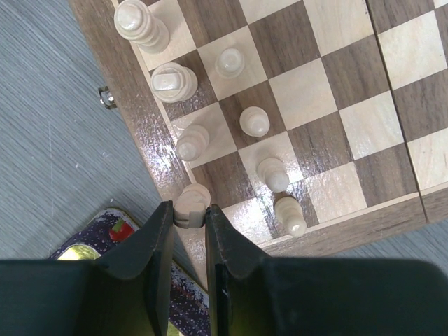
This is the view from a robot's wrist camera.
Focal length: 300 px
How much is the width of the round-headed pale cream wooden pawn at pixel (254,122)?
I'd put it at 1.7 centimetres.
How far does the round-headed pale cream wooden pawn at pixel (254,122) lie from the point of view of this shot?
Around 15.9 centimetres.
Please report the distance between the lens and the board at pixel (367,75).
It's about 16.2 centimetres away.
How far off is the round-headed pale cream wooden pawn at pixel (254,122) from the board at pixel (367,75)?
Somewhere around 6.7 centimetres.
